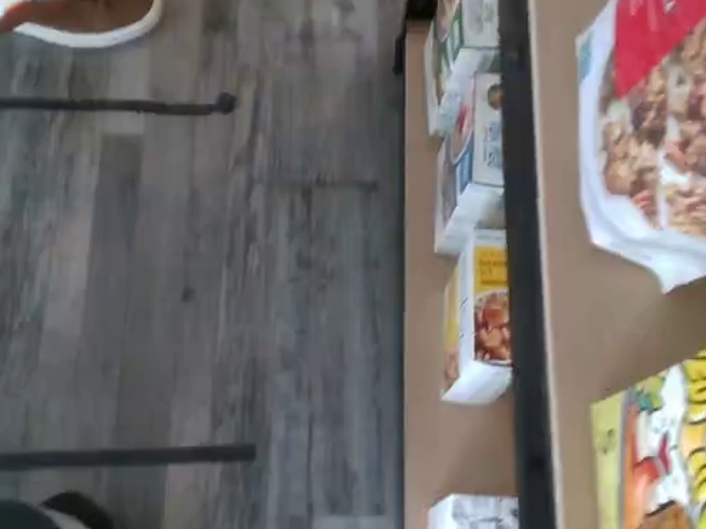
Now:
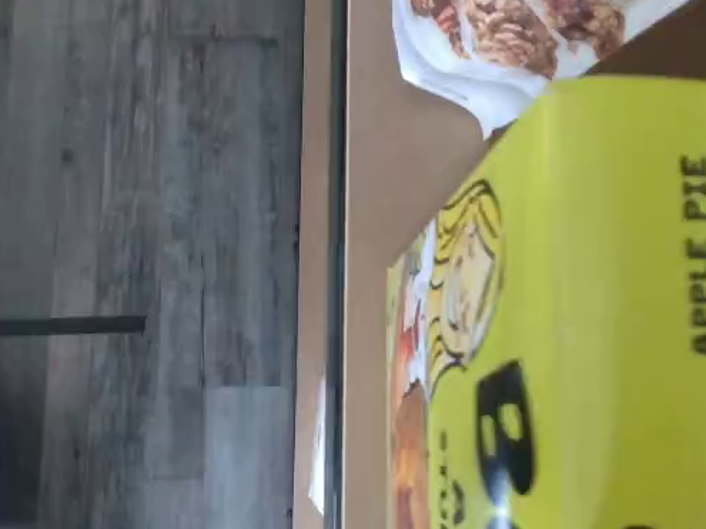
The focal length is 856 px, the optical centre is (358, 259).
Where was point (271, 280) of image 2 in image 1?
[375, 409]
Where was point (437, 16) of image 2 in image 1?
[633, 196]
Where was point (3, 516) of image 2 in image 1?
out of view
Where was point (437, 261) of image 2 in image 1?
[692, 401]
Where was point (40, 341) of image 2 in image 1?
[158, 470]
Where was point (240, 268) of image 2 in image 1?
[345, 398]
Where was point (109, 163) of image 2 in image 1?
[224, 299]
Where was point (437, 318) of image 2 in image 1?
[701, 448]
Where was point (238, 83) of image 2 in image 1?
[342, 224]
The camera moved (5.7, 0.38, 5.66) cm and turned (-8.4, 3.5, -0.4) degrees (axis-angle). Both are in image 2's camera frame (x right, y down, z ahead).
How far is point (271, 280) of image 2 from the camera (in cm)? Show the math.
Match in image 1: (375, 409)
Lens distortion: small
Corrected for the turn = (375, 409) rotated by (8.4, -3.5, 0.4) degrees = (322, 282)
Shift in x = 322 - 271 = 51 px
Pixels from centre = 322 - 358 = -36 px
Depth = (focal length · move right - pixels from centre · move ahead) / shift = (856 · 5.7 - (-36) · 5.66) / 51 = (4879.2 - (-203.76)) / 51 = 5082.96 / 51 = 99.7 cm
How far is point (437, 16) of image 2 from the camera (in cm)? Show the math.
Match in image 1: (633, 196)
Lens distortion: small
Corrected for the turn = (633, 196) rotated by (8.4, -3.5, 0.4) degrees = (582, 72)
Shift in x = 582 - 437 = 145 px
Pixels from centre = 582 - 358 = 224 px
Depth = (focal length · move right - pixels from centre · move ahead) / shift = (856 · 5.7 - 224 · 5.66) / 145 = (4879.2 - 1267.84) / 145 = 3611.36 / 145 = 24.9 cm
